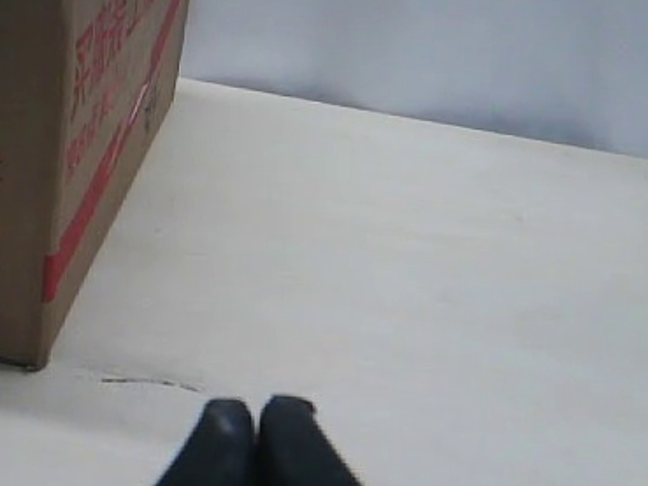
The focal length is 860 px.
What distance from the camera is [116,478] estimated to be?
1.105 feet

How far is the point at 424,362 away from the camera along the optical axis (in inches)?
17.29

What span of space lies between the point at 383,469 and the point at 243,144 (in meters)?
0.293

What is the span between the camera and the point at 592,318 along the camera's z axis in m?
0.504

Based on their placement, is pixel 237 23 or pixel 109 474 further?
pixel 237 23

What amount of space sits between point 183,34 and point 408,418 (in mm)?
337

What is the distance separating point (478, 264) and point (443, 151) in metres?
0.146

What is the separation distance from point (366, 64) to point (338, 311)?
0.282 metres

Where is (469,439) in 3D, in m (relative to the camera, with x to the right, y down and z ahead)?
(0.065, 0.089, 0.400)

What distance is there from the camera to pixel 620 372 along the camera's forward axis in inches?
18.35

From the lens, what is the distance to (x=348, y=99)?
0.696 m

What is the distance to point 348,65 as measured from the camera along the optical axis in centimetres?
68.2

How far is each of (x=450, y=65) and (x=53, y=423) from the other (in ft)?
1.453

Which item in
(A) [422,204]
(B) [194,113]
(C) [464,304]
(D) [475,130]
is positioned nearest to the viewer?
(C) [464,304]

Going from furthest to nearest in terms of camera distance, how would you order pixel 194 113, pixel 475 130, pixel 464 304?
pixel 475 130, pixel 194 113, pixel 464 304

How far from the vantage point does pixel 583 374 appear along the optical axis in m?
0.458

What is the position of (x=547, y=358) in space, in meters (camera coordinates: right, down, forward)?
(0.114, 0.060, 0.463)

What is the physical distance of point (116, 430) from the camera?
1.174ft

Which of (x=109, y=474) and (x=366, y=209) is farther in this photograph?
(x=366, y=209)

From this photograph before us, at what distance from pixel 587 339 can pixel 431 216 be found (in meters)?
0.128

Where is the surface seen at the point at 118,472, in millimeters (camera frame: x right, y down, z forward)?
(-82, 92, 340)

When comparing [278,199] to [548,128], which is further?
[548,128]

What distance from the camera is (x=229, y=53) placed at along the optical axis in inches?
26.65
